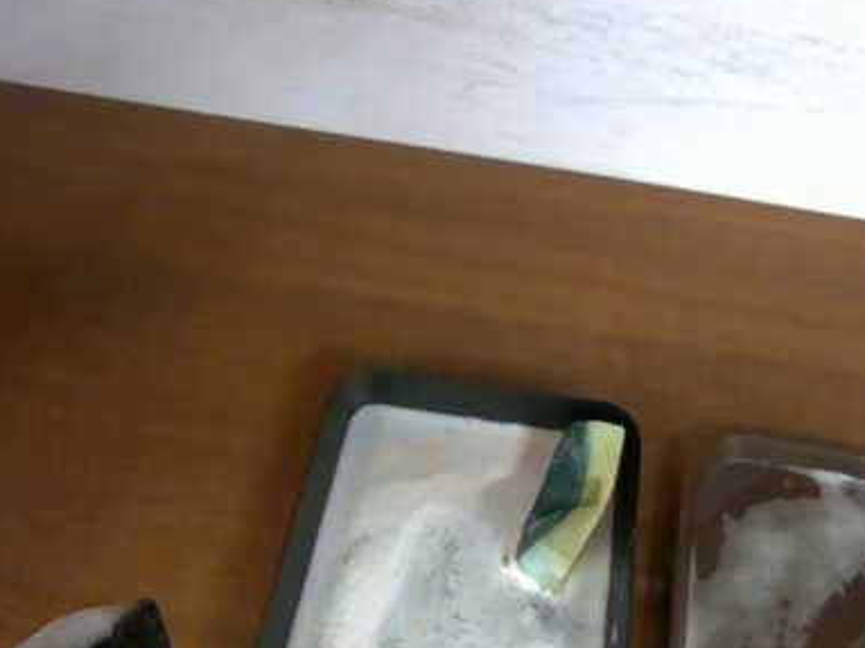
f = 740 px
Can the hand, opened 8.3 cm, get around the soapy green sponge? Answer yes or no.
Yes.
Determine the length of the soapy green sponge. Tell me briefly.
10 cm or so.
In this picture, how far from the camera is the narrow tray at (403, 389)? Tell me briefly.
46 cm from the camera.
